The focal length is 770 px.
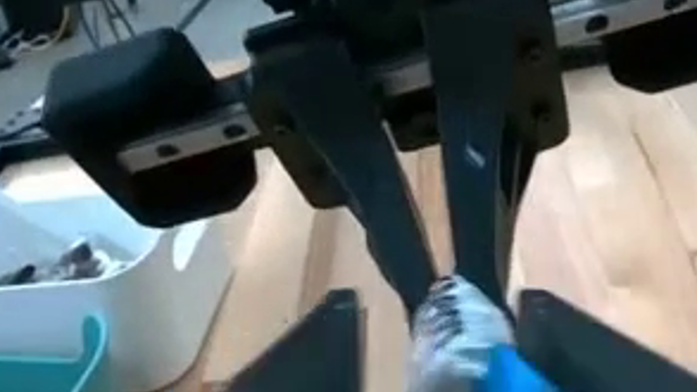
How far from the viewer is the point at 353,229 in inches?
19.91

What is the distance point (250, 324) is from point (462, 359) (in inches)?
13.88

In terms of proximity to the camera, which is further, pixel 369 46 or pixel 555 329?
pixel 369 46

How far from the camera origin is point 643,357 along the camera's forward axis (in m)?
0.082

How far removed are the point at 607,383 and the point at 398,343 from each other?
33.1 centimetres

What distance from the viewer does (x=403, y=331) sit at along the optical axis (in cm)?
41.0

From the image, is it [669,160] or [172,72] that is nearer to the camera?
[172,72]

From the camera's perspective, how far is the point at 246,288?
47.3 cm

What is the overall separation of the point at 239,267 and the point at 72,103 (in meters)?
0.307

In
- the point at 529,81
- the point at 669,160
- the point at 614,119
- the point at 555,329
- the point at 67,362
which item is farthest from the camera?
the point at 614,119

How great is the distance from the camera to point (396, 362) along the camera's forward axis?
389mm

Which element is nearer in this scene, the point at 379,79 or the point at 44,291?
the point at 379,79

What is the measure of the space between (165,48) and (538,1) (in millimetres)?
93

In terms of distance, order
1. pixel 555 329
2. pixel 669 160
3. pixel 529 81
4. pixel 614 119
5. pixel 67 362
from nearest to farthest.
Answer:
1. pixel 555 329
2. pixel 529 81
3. pixel 67 362
4. pixel 669 160
5. pixel 614 119

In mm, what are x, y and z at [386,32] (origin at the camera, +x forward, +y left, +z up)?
(198, -10, 42)

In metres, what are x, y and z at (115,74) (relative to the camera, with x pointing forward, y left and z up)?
(0.196, 0.059, 0.031)

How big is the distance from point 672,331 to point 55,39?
14.767 ft

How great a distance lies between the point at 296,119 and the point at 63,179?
541 mm

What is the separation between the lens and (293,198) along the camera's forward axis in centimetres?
55.7

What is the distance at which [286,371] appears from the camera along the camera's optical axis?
0.079m

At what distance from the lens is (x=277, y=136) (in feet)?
0.645

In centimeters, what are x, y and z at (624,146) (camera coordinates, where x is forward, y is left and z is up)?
(52.1, -18.9, 3.4)

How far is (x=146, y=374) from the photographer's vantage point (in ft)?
1.310
